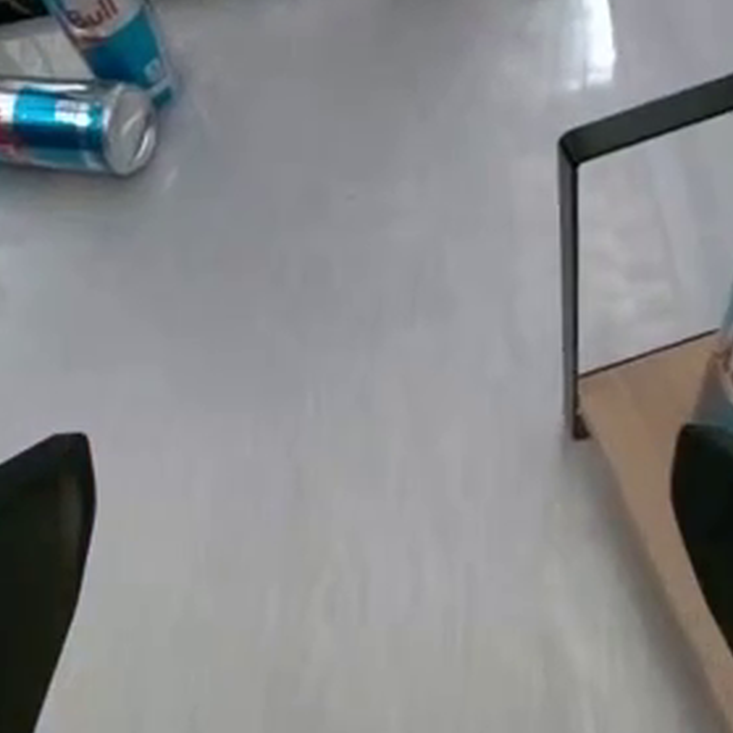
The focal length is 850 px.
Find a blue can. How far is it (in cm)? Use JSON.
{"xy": [48, 122], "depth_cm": 48.1}
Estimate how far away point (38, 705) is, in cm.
8.9
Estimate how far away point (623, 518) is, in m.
0.342
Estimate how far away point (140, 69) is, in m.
0.497
